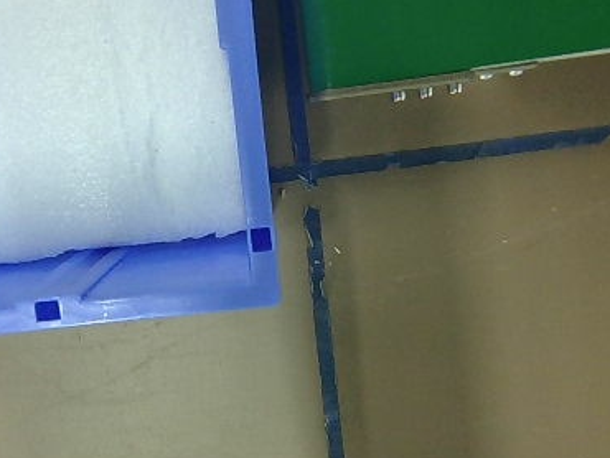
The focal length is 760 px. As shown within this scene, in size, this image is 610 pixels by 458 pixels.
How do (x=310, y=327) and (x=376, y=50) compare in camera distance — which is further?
(x=310, y=327)

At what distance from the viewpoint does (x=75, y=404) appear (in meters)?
0.470

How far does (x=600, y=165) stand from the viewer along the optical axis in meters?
0.474

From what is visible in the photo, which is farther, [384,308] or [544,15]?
[384,308]

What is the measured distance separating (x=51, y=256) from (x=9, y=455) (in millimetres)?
156

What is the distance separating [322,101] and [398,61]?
84mm

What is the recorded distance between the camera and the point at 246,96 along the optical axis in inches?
12.73

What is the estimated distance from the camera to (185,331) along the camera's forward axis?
1.540 feet

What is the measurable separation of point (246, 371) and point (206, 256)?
4.64 inches

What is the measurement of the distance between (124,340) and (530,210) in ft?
0.855

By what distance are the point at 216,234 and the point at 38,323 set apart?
0.409 ft

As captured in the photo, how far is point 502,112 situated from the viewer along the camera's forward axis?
1.527 ft

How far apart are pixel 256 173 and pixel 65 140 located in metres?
0.132

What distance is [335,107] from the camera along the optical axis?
458 mm

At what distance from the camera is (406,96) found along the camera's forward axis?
0.460m

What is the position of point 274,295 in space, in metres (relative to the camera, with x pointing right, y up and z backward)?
(-0.013, -0.028, -0.323)

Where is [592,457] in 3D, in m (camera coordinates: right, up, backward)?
(0.183, -0.146, -0.497)

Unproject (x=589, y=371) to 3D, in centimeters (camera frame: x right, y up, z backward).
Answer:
(17.8, -9.0, -49.0)

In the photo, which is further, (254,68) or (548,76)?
(548,76)

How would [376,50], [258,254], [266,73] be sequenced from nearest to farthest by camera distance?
[258,254]
[376,50]
[266,73]

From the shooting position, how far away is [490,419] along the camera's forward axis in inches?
19.27

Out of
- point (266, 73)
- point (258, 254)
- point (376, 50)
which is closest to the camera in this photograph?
point (258, 254)

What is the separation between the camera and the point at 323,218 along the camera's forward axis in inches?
18.35
